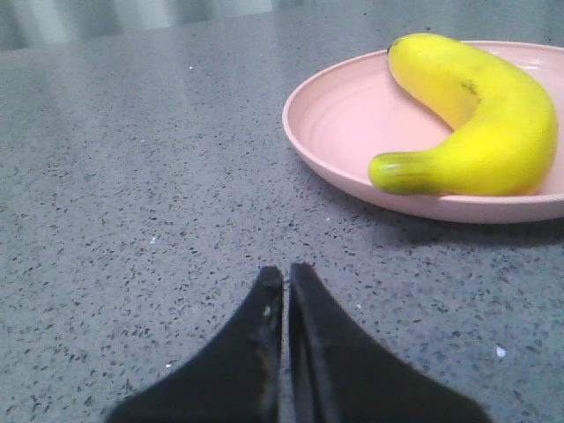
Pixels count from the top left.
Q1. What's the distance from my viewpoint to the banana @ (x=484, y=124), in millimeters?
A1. Approx. 190 mm.

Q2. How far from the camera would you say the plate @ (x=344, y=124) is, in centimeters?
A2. Approx. 29.2 cm.

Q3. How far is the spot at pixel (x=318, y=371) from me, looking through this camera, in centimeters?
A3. Approx. 6.5 cm.

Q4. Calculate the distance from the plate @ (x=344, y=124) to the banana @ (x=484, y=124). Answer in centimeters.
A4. Approx. 11.3 cm.

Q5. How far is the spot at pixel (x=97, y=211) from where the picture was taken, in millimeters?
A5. Approx. 245 mm.

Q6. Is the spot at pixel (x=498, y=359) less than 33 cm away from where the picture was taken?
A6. Yes.

